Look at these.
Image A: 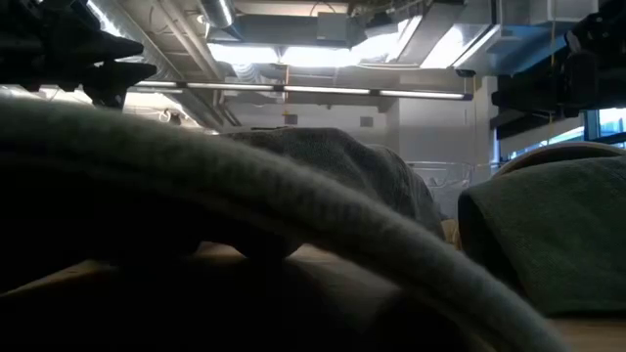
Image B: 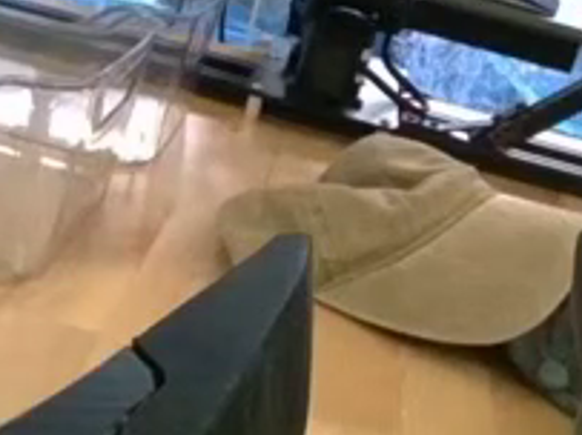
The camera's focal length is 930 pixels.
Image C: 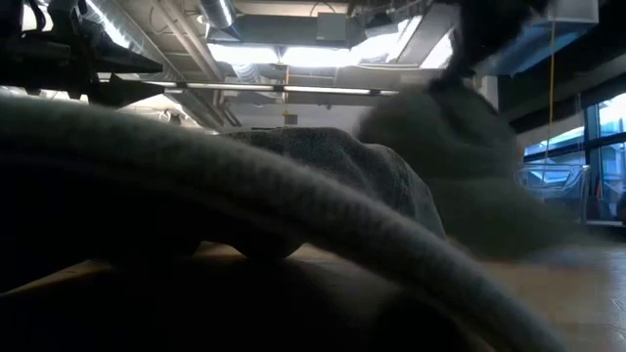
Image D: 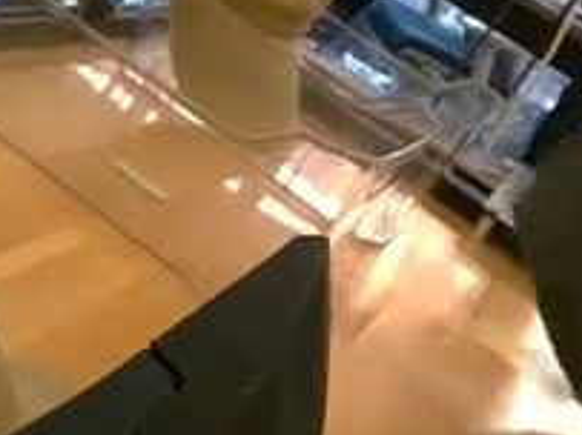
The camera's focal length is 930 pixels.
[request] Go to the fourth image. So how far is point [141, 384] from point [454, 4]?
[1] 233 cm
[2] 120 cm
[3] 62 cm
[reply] [2] 120 cm
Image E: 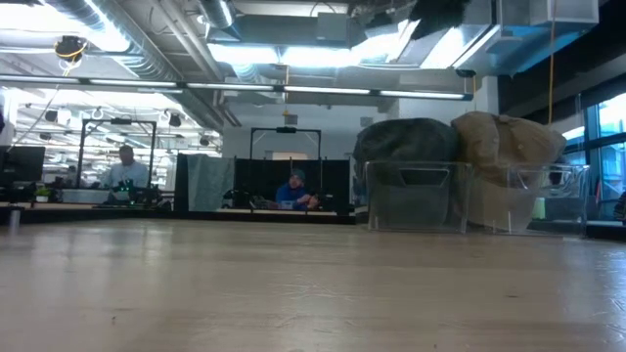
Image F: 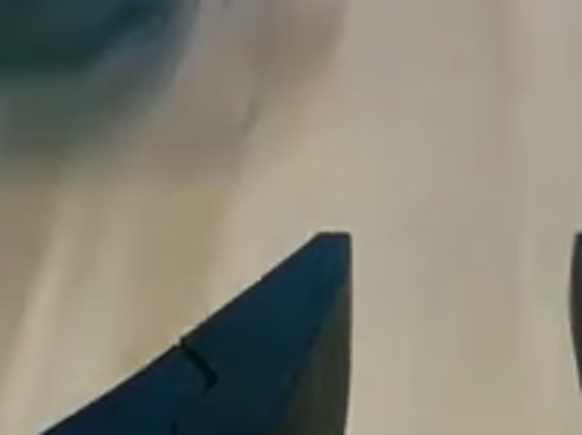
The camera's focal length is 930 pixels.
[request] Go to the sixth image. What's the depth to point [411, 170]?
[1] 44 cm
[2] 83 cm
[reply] [1] 44 cm
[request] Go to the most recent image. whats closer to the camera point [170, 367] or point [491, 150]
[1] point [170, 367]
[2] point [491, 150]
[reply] [1] point [170, 367]
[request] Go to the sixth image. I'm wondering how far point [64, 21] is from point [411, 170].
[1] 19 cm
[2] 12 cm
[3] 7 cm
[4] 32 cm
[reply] [1] 19 cm
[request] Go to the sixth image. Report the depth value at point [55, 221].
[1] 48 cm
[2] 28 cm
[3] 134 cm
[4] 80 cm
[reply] [1] 48 cm
